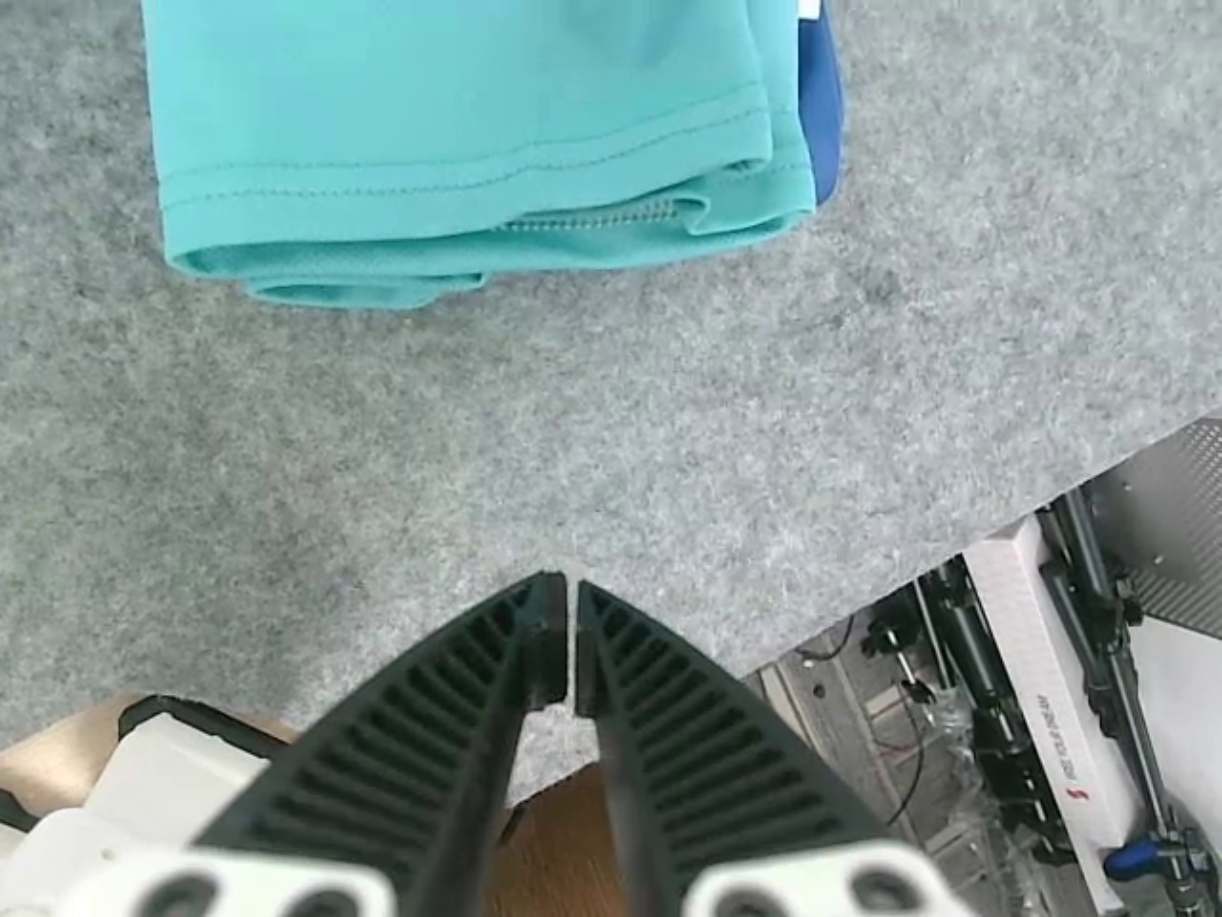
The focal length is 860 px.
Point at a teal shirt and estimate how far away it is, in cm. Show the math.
Pixel: (363, 151)
Edge pixels: (157, 153), (806, 153)
Span in pixels = 806 - 157 = 649 px
Real span ≈ 14.6 cm
Distance from the camera = focal length · real span / span in pixels = 860 · 14.6 / 649 = 19.3 cm
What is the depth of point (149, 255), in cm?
23.4
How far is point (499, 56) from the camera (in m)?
0.198
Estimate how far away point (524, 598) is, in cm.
13.1
